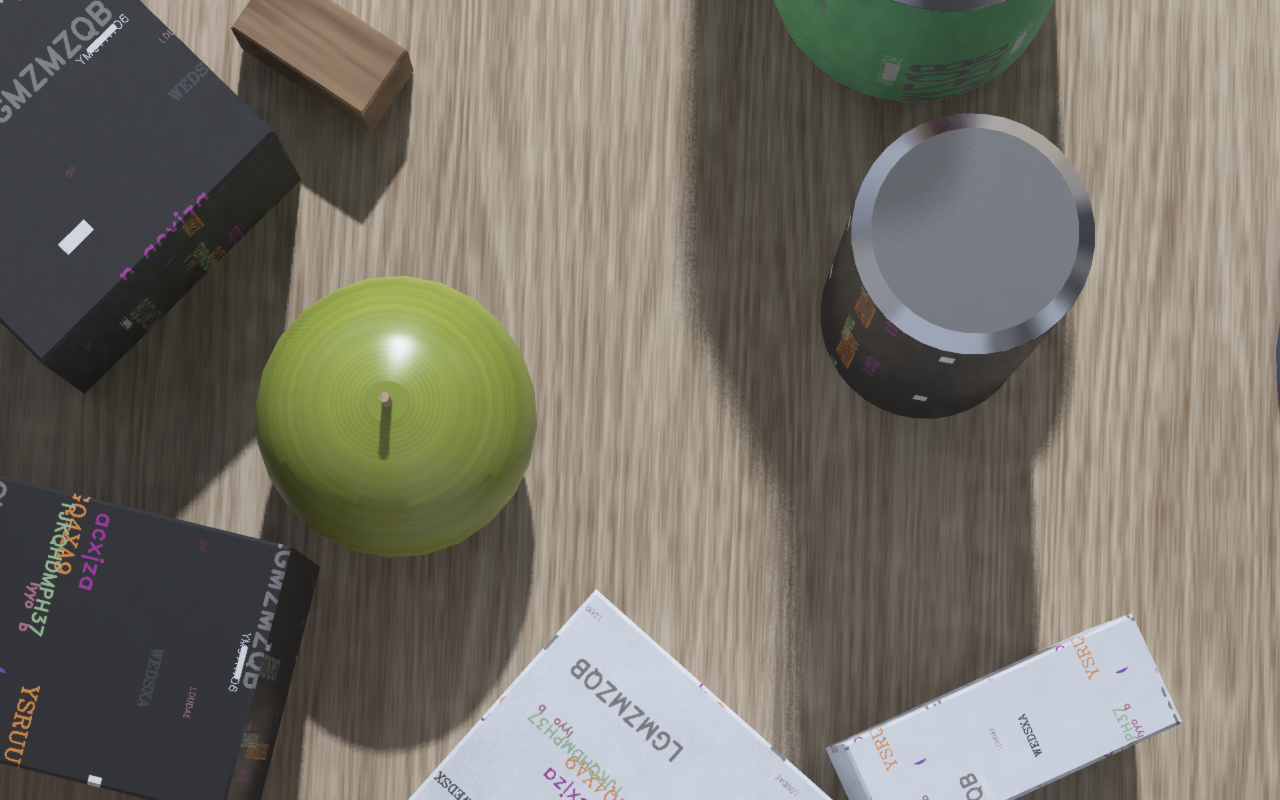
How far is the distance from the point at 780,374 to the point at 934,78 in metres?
0.086

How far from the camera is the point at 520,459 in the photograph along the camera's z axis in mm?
808

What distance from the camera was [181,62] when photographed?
0.797 metres

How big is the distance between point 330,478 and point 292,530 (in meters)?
0.059

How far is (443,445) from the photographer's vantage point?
0.790 m

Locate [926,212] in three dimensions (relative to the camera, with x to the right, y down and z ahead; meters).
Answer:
(0.062, -0.040, 0.721)

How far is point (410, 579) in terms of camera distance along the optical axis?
2.776 ft

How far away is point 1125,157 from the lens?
0.859 metres

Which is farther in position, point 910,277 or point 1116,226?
point 1116,226

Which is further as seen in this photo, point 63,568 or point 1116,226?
point 1116,226

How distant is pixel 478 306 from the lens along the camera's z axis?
81.4cm

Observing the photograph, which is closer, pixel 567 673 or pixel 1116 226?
pixel 567 673

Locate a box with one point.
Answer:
(1016, 724)

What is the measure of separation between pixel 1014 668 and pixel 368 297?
177mm

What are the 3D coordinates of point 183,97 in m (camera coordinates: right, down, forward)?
(-0.109, -0.072, 0.796)

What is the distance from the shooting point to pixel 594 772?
64.2 centimetres

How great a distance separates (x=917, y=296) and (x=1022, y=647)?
0.155 meters

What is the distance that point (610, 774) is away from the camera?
642 millimetres
